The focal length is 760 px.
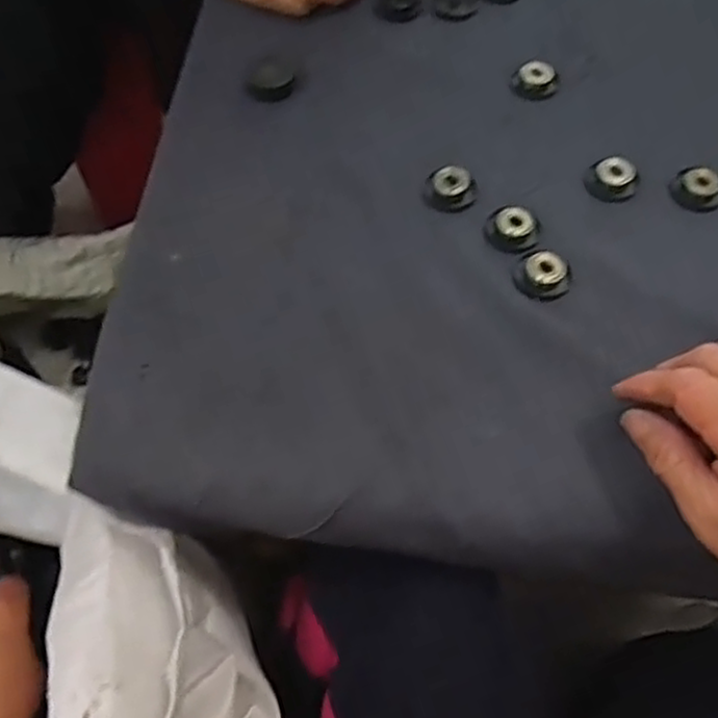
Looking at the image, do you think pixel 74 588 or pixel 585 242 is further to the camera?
pixel 585 242

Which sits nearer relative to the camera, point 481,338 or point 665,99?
point 481,338

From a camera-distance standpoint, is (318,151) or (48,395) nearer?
(48,395)

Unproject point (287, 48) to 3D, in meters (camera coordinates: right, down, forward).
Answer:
(-0.052, -0.226, 0.555)

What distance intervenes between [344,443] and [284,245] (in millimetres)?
132

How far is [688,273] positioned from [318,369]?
0.227m

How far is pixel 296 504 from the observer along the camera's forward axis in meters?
0.380

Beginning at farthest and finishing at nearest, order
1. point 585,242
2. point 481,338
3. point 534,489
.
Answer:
point 585,242 > point 481,338 > point 534,489

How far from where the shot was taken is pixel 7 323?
896 mm

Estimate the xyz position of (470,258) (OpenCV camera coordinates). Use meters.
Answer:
(0.066, -0.059, 0.451)

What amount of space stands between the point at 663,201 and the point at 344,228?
0.663 ft

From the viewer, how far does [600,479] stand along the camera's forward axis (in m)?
0.375

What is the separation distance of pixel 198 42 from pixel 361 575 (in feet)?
1.315

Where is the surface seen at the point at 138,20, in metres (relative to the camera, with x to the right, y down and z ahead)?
(-0.219, -0.337, 0.758)

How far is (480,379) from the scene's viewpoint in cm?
40.6

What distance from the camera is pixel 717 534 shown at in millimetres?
320

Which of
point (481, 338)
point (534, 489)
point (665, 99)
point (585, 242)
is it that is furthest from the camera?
point (665, 99)

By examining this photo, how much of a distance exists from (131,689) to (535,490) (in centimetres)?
22.1

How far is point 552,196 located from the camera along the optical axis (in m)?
0.484

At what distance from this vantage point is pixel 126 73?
2.580ft

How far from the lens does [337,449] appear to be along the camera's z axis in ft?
1.278

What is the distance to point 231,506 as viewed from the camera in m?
0.379

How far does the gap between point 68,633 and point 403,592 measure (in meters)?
0.176
